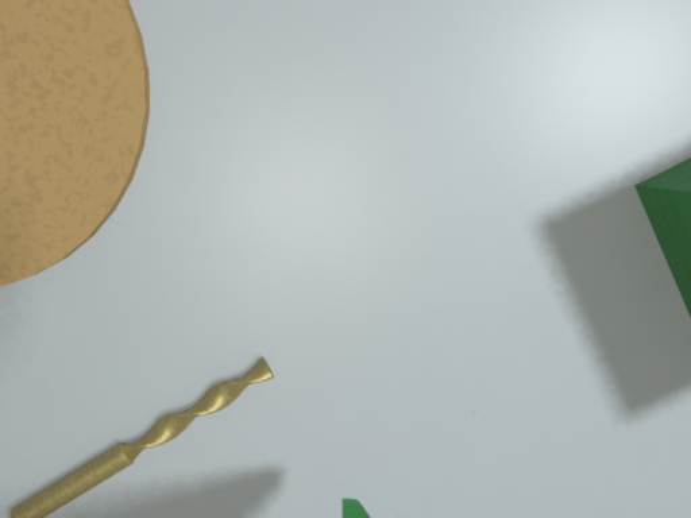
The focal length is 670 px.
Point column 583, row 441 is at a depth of 158 millimeters.
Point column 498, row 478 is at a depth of 159 millimeters.
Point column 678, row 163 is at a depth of 148 millimeters.
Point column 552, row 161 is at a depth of 147 millimeters.
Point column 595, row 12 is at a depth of 143 millimeters.
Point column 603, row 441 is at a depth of 158 millimeters.
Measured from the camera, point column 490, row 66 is 144 millimeters away.
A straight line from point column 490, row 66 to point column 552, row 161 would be 25 millimeters long.
